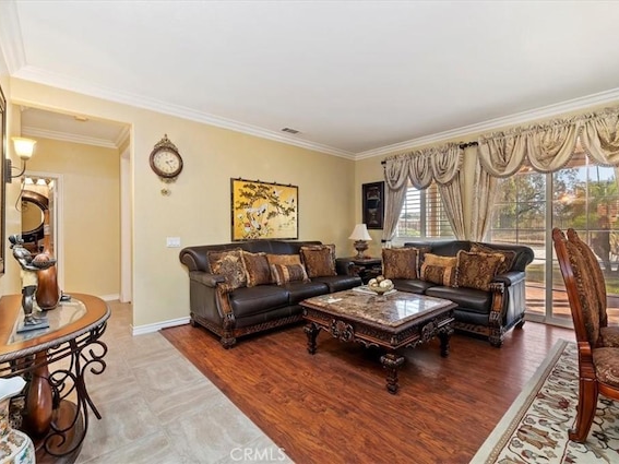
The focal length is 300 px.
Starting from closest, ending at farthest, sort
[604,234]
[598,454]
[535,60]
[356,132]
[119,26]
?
[598,454] → [119,26] → [535,60] → [604,234] → [356,132]

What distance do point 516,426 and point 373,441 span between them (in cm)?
91

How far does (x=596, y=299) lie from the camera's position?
2.03 m

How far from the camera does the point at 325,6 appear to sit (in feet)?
6.66

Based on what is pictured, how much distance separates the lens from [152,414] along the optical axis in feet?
6.62

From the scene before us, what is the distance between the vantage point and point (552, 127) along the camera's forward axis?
3.66 meters

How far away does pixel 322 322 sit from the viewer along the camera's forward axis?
9.24 feet

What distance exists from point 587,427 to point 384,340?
1195 mm

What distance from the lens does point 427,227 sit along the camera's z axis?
16.4 ft

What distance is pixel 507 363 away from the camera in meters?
2.70

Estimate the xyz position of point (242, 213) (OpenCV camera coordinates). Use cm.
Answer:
(-98, -27, 442)

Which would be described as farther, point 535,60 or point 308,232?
point 308,232

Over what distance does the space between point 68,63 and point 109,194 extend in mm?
2748

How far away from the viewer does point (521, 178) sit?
4.04 metres

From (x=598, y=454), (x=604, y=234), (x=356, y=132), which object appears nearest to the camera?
(x=598, y=454)

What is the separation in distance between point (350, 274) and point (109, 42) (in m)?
3.75

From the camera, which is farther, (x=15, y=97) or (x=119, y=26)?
(x=15, y=97)

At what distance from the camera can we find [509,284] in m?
3.12

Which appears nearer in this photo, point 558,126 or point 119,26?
point 119,26

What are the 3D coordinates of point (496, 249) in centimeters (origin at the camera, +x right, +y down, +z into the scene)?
(237, 22, 381)

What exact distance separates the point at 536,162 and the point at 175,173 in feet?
14.8

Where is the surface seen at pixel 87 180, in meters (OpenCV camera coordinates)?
(-3.56, -0.82, 4.85)

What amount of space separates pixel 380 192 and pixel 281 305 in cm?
315
